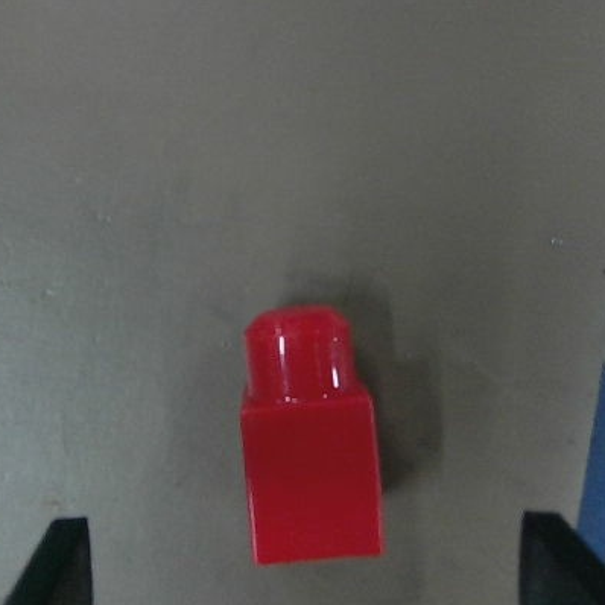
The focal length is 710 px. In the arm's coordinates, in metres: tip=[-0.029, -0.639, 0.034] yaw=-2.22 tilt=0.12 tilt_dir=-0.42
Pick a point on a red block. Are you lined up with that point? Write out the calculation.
Red block: pixel (309, 412)
Where the gripper would land: (300, 525)
Gap right in the picture ≈ 0.003 m
Gap up in the picture ≈ 0.026 m
Picture right, in the arm's axes = (cos(yaw), sin(yaw)) = (cos(-2.22), sin(-2.22)) = (-0.605, -0.797)
Picture up, in the arm's axes = (-sin(yaw), cos(yaw)) = (0.797, -0.605)
Move = gap right * picture right + gap up * picture up = 0.003 * (-0.605, -0.797) + 0.026 * (0.797, -0.605) = (0.019, -0.018) m
Goal = tip + move = (-0.029, -0.639) + (0.019, -0.018) = (-0.010, -0.657) m
Length of the move = sqrt(0.019^2 + (-0.018)^2) = 0.026 m
Lined up (within 0.02 m)? 0.026 >= 0.02, so no
